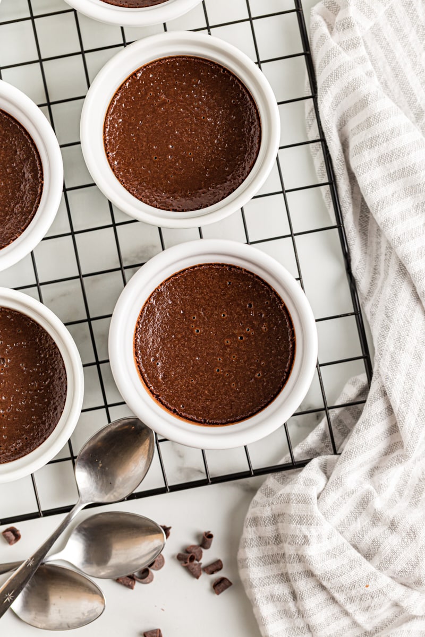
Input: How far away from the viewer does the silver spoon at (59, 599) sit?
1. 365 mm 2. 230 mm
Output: 1. 365 mm
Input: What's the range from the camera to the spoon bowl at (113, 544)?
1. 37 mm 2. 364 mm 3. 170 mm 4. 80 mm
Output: 2. 364 mm
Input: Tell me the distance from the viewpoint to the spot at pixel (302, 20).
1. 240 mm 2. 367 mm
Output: 2. 367 mm
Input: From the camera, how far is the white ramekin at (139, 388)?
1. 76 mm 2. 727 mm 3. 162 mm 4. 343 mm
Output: 4. 343 mm
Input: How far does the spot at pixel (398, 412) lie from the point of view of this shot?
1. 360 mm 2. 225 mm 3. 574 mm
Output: 1. 360 mm
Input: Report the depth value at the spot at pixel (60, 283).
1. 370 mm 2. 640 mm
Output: 1. 370 mm
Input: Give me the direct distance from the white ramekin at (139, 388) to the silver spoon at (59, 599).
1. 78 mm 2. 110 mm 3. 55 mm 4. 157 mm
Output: 2. 110 mm
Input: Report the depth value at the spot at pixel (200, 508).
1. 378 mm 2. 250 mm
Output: 1. 378 mm
